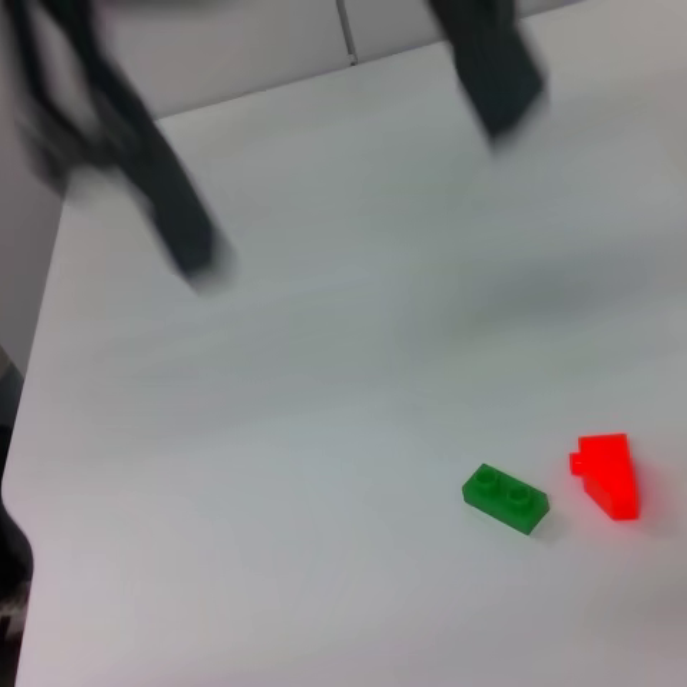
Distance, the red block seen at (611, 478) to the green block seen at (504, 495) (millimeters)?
41 millimeters

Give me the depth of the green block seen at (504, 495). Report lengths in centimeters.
34.0 centimeters

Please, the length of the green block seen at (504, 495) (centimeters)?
3.3 centimeters

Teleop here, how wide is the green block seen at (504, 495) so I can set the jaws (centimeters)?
1.8 centimeters

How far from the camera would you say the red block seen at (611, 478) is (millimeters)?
330 millimeters

